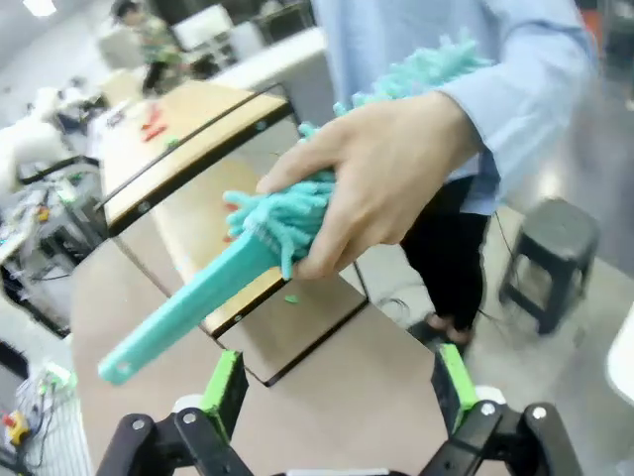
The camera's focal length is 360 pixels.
does the spot at 533,374 sit further than 200 centimetres away from the lens

no

the spot at 566,189 or the spot at 301,210 nearer to camera

the spot at 301,210

Quick one: depth of the spot at 517,424? Round it. Don't use digits.

eight centimetres

Range to the spot at 109,201? Round it. Don't use digits.

twenty-seven centimetres

Give the depth of the spot at 511,385 relative to the camera. Round it. Don't use digits.

one hundred fifteen centimetres

How far does the spot at 573,194 sit from the spot at 517,424? Round it. Don't use digits.

two hundred centimetres

Camera-to-spot at 573,194 range? Round it. Don't use digits.

one hundred fifty-six centimetres

